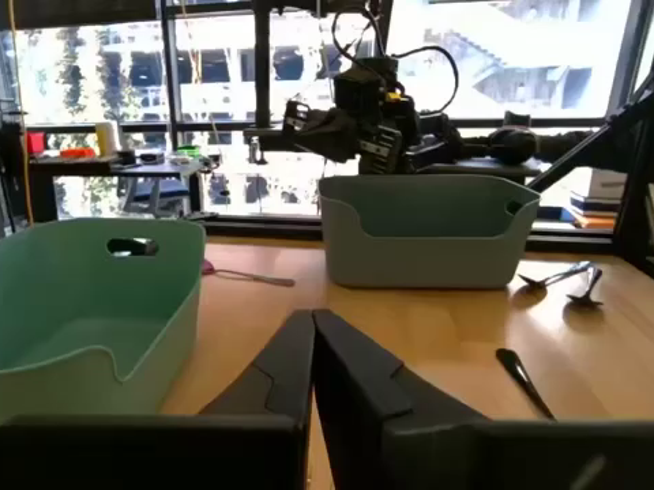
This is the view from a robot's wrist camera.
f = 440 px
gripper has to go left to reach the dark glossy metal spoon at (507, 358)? no
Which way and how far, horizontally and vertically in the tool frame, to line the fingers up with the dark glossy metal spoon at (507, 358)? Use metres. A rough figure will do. right: 0.22 / down: 0.19
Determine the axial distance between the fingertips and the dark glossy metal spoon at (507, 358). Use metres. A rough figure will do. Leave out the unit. 0.26
